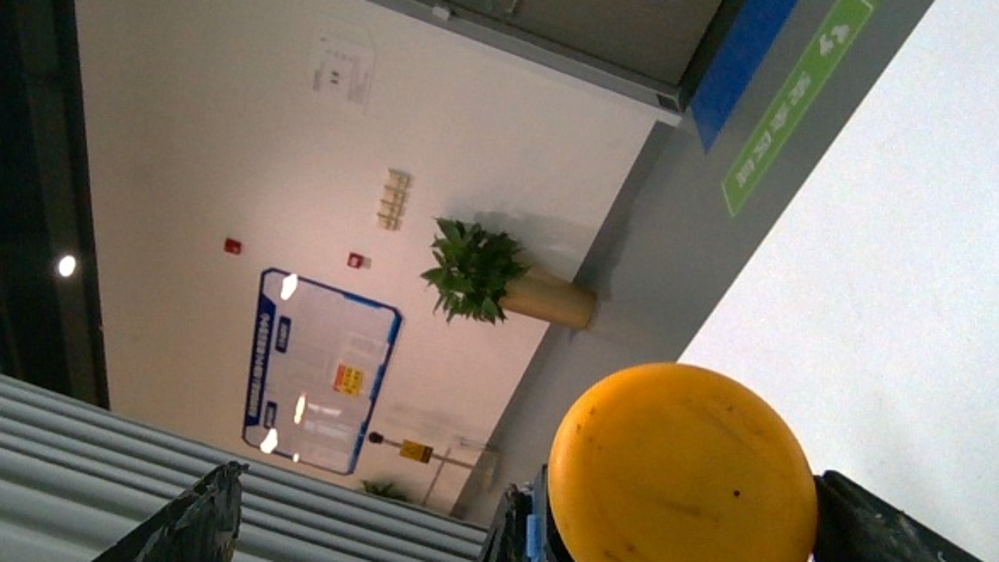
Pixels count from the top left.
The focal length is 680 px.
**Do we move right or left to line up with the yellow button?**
Right

